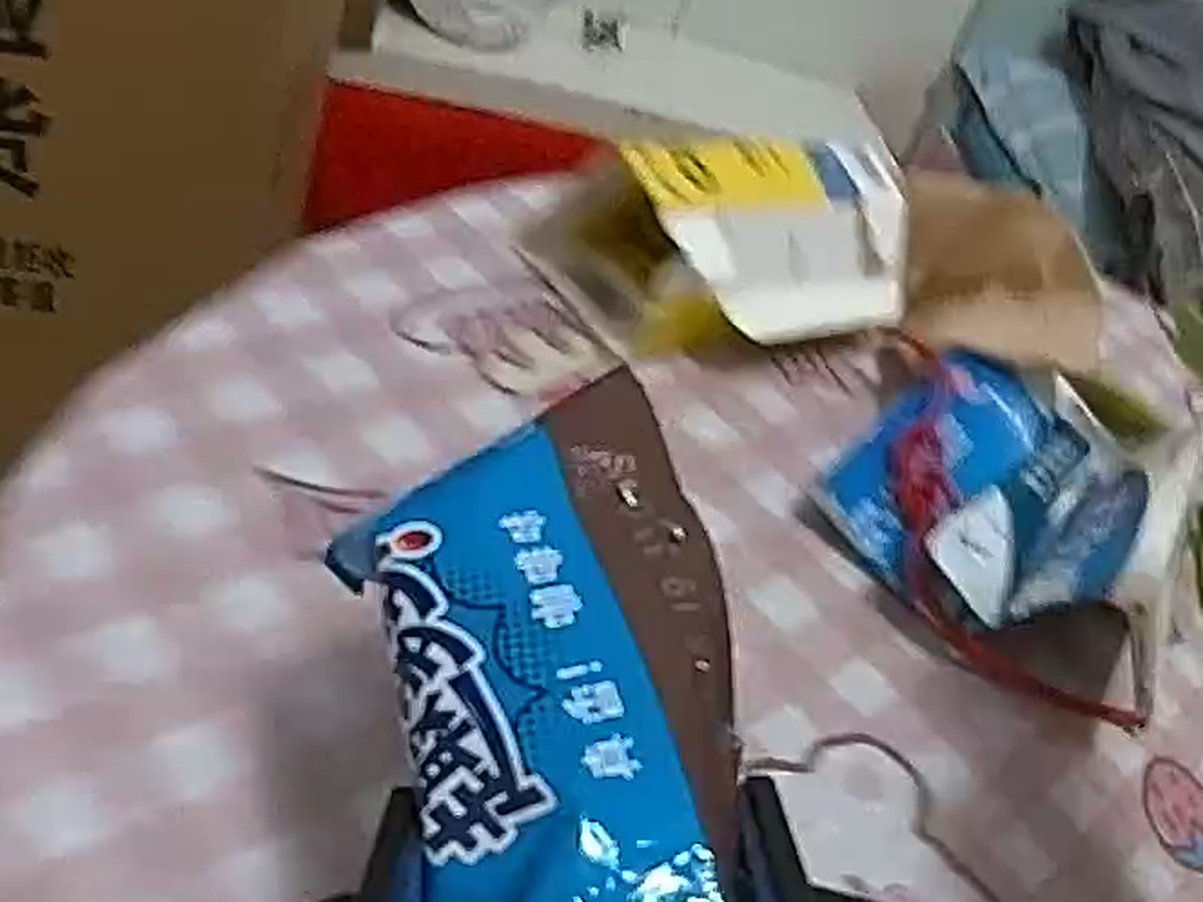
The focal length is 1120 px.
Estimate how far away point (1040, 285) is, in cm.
29.7
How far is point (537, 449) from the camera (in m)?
0.14
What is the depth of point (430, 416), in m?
0.24
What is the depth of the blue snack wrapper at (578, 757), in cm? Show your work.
Physical size ≈ 3.2 cm
Edge pixels: (416, 781), (732, 736)
Size in pixels = √((732 − 416)² + (781 − 736)²) = 319 px
Depth = focal length × physical size ÷ size in pixels = 1120 × 3.2 ÷ 319 = 11.2 cm
